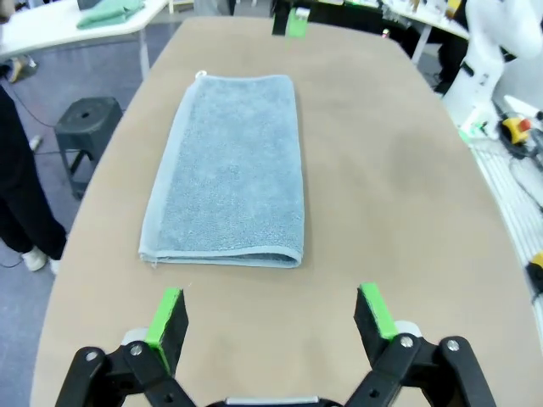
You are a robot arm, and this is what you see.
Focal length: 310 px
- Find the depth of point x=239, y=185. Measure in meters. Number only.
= 0.366
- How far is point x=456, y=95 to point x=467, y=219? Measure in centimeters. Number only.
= 51.8
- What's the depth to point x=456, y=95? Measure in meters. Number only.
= 0.702
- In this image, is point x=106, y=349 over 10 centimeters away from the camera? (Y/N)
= Y.
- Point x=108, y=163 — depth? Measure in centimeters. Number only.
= 37.1
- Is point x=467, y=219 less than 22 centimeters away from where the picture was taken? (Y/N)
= N.
